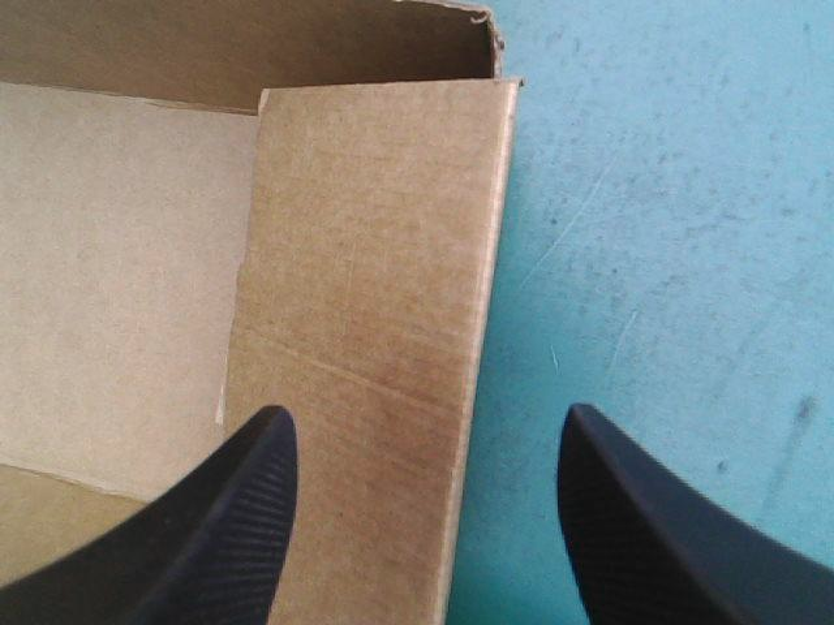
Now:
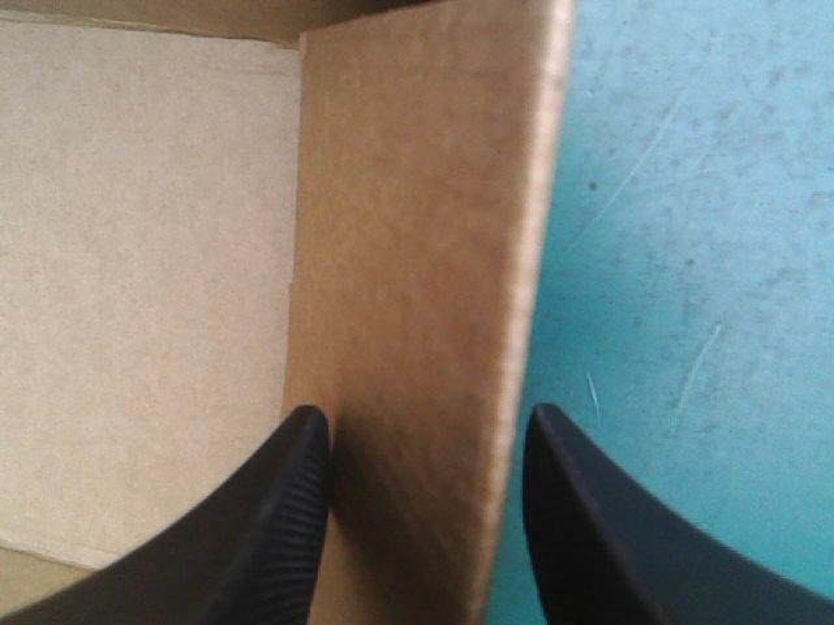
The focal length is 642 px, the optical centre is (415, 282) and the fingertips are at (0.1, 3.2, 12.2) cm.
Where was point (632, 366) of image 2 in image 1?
[580, 340]
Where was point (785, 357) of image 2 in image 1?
[676, 333]
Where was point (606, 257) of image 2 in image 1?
[563, 266]
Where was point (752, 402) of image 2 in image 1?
[657, 364]
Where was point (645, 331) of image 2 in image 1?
[588, 316]
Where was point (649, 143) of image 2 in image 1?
[588, 196]
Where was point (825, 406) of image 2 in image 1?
[703, 366]
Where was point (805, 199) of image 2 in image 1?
[683, 232]
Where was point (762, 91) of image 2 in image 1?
[655, 167]
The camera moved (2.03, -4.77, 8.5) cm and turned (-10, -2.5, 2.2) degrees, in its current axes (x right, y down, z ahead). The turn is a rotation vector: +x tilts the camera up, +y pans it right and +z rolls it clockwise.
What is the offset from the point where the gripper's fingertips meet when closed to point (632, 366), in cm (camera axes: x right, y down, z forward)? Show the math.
Same point in image 1: (580, 340)
Lens distortion: small
Corrected for the turn = (580, 340) rotated by (10, 2.5, -2.2) degrees = (610, 221)
Disparity in y = 221 - 366 = -145 px
Pixels from centre = 221 - 282 = -61 px
Depth = (focal length * move down - pixels from centre * move ahead) / disparity = (642 * (-4.77) - (-61) * 8.5) / (-145) = (-3062.34 - (-518.5)) / (-145) = -2543.84 / (-145) = 17.5 cm
Right of the camera = (x - centre x) * depth / focal length = (632 - 415) * 17.5 / 642 = 5.9 cm
Down from the camera = (y - centre y) * depth / focal length = (366 - 282) * 17.5 / 642 = 2.3 cm
Offset = (right, down, depth) - fingertips = (5.9, 2.3, 17.5) - (0.1, 3.2, 12.2) = (5.8, -0.9, 5.3) cm
Between the fingers? no
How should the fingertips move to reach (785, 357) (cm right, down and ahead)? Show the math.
Same point in image 1: (676, 333)
Lens distortion: small
Corrected for the turn = (676, 333) rotated by (10, 2.5, -2.2) degrees = (710, 210)
Disparity in y = 210 - 357 = -147 px
Pixels from centre = 210 - 282 = -72 px
Depth = (focal length * move down - pixels from centre * move ahead) / disparity = (642 * (-4.77) - (-72) * 8.5) / (-147) = (-3062.34 - (-612)) / (-147) = -2450.34 / (-147) = 16.7 cm
Right of the camera = (x - centre x) * depth / focal length = (785 - 415) * 16.7 / 642 = 9.6 cm
Down from the camera = (y - centre y) * depth / focal length = (357 - 282) * 16.7 / 642 = 2.0 cm
Offset = (right, down, depth) - fingertips = (9.6, 2.0, 16.7) - (0.1, 3.2, 12.2) = (9.5, -1.2, 4.5) cm
Between the fingers? no
